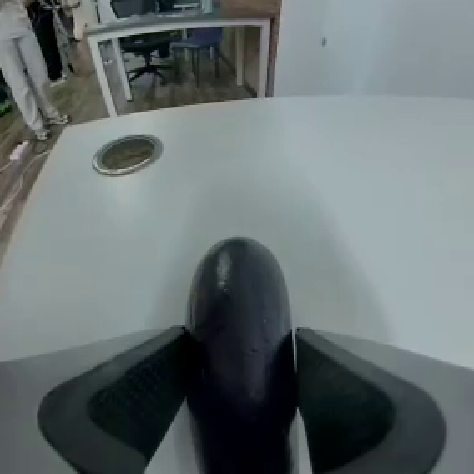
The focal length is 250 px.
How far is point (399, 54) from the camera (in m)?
0.65
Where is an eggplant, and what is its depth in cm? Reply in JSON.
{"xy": [239, 366], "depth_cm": 9.1}
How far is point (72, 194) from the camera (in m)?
0.20
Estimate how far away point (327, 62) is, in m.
0.80
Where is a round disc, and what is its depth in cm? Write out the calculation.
Pixel: (127, 154)
Opposite edges: (94, 165), (161, 143)
Span in the image = sqrt((161 - 94)**2 + (165 - 143)**2) = 71 px
Real span ~ 7.0 cm
Distance = focal length * real span / span in the image = 250 * 7.0 / 71 = 24.6 cm
